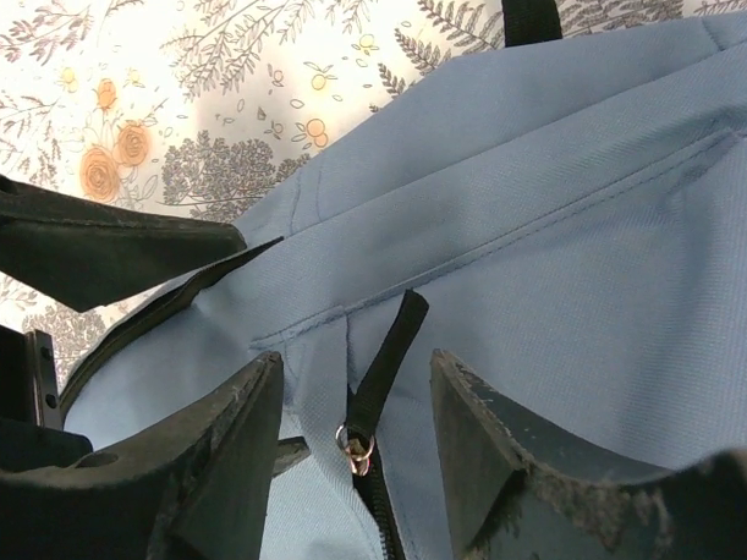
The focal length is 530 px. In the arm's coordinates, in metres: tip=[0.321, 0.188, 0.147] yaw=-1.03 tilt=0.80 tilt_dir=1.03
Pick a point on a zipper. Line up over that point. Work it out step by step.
Zipper: at (355, 433)
Where the gripper would land: (387, 343)
Error right in the image ~ -0.005 m
Error up in the image ~ -0.025 m
Image right, in the arm's axes = (cos(yaw), sin(yaw)) = (cos(-1.03), sin(-1.03)) = (0.515, -0.857)
Image up, in the arm's axes = (-sin(yaw), cos(yaw)) = (0.857, 0.515)
Move = error right * image right + error up * image up = -0.005 * (0.515, -0.857) + (-0.025) * (0.857, 0.515) = (-0.024, -0.009) m
Goal = tip + move = (0.321, 0.188) + (-0.024, -0.009) = (0.297, 0.179) m
Distance to move = sqrt((-0.024)**2 + (-0.009)**2) = 0.026 m
Already lined up (within 0.02 m)? 0.026 >= 0.02, so no
